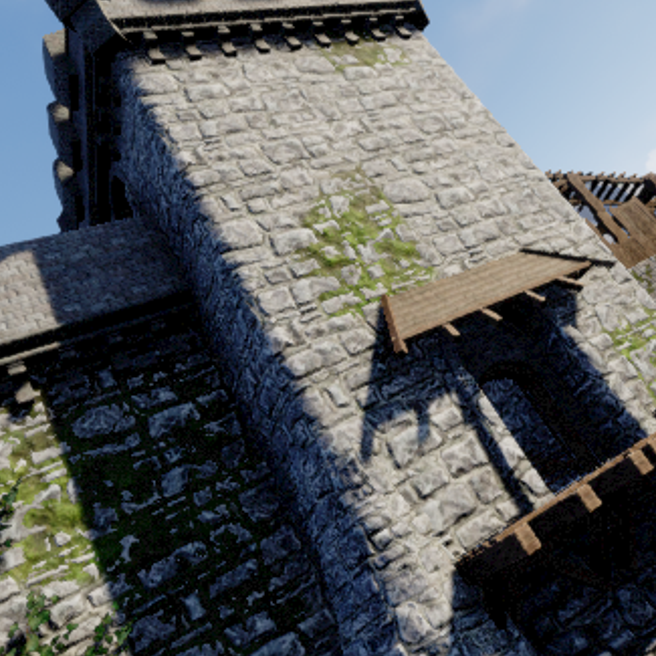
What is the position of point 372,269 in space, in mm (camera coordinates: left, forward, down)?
(-985, 14161, -1361)

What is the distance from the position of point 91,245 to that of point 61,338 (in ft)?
8.28

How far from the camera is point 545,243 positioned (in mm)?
16049

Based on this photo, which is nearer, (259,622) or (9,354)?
(259,622)

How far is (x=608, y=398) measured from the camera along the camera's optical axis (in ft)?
45.9

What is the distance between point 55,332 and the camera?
14.3 m

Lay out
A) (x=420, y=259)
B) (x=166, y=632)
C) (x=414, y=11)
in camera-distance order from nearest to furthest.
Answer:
(x=166, y=632)
(x=420, y=259)
(x=414, y=11)

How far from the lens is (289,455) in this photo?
13.1 m

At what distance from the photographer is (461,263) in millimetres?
14945

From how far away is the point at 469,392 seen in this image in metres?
12.9

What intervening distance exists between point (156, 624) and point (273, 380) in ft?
15.6

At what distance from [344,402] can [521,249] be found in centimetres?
644

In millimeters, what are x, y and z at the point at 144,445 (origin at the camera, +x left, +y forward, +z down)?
(3822, 14089, 2335)

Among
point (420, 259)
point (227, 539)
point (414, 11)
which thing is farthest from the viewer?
point (414, 11)

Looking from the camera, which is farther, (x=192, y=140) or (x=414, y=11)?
(x=414, y=11)

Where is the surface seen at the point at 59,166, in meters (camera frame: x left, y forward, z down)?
(9.21, 21.98, -5.65)

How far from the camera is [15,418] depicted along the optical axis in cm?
1370

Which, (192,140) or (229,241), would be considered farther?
(192,140)

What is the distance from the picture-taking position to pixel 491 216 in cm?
1604

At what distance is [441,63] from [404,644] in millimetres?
15769

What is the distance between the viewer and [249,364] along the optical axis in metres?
13.6

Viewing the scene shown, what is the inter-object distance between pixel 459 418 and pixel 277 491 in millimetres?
4257

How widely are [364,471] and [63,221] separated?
17.9 m
